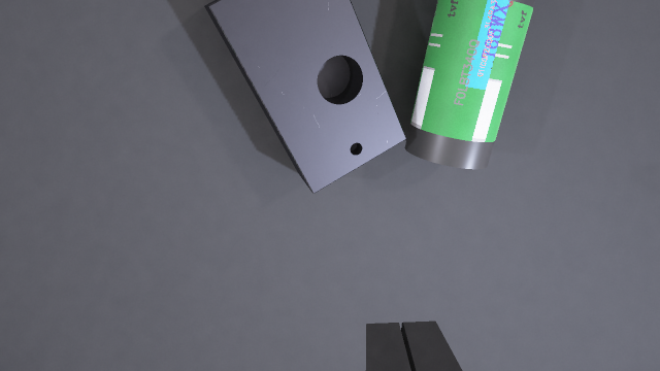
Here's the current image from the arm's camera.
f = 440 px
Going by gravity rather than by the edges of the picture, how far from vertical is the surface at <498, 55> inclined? Roughly 87 deg
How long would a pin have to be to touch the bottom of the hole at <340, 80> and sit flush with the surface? Roughly 0.02 metres
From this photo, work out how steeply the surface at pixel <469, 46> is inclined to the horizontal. Roughly 39 deg
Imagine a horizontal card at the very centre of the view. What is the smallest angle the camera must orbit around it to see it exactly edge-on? Roughly 62 deg
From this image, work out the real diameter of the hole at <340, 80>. Roughly 0.02 metres
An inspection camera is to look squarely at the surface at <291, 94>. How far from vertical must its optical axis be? Roughly 0 deg
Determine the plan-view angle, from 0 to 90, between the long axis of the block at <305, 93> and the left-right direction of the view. Roughly 64 deg
